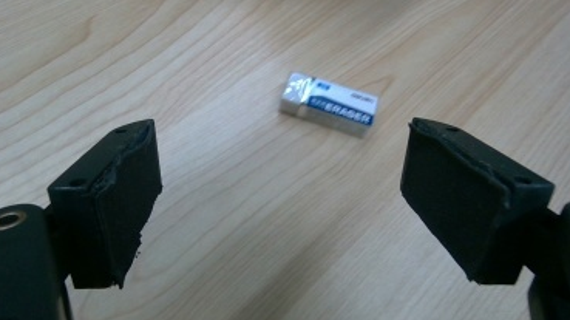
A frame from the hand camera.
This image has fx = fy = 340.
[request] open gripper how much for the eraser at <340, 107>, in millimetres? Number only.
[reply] 20
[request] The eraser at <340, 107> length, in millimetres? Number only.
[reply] 42
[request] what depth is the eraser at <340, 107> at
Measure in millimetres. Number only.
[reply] 151
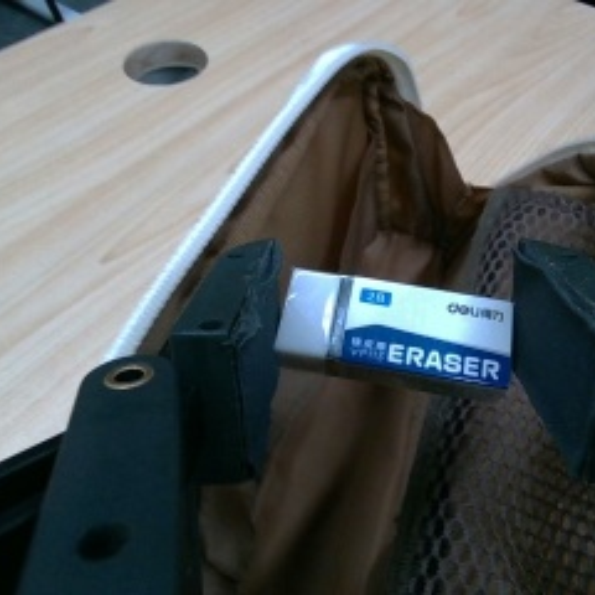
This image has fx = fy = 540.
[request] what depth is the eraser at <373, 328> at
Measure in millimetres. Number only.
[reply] 103
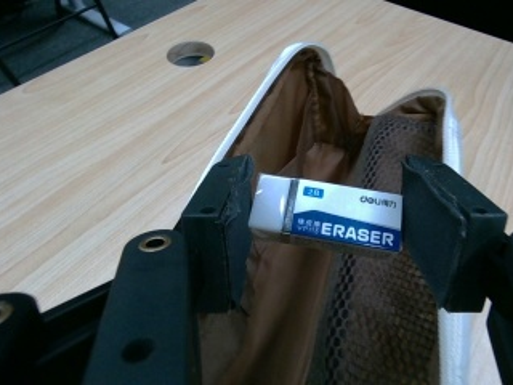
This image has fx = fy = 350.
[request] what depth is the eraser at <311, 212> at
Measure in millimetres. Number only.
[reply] 104
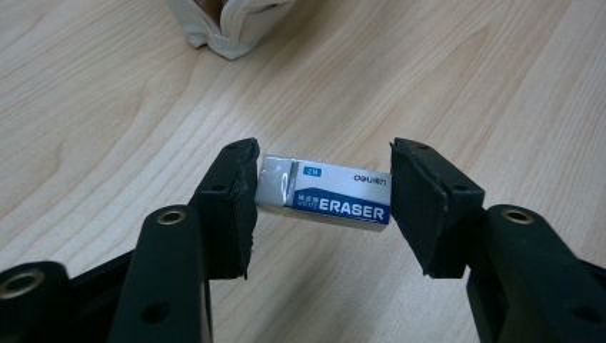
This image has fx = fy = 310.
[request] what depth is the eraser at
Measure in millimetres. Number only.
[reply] 103
